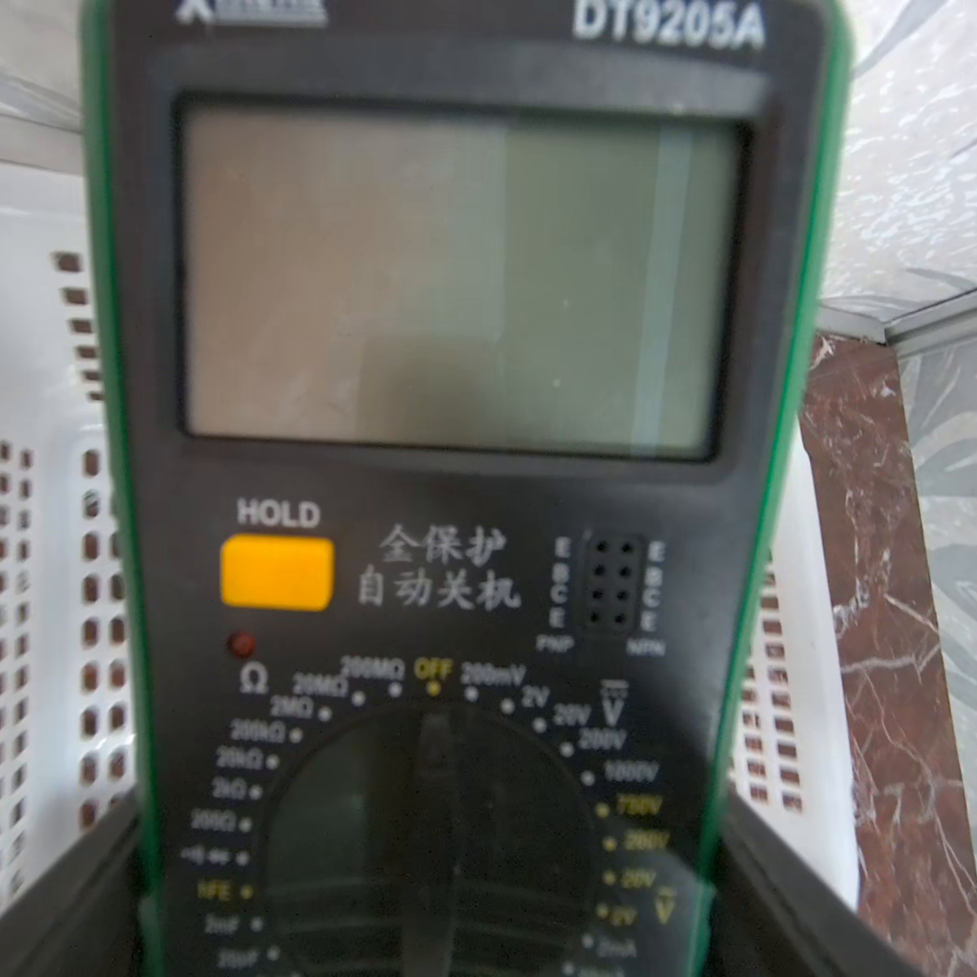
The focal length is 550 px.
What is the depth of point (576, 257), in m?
0.061
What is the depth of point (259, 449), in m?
0.062
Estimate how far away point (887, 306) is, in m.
0.522
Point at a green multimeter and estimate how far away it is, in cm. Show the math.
Location: (458, 229)
Endpoints: (118, 488), (778, 488)
Size in the image = 778 − 118 = 660 px
Real size ≈ 7.7 cm
Distance from the camera = focal length × real size / size in the image = 550 × 7.7 / 660 = 6.4 cm
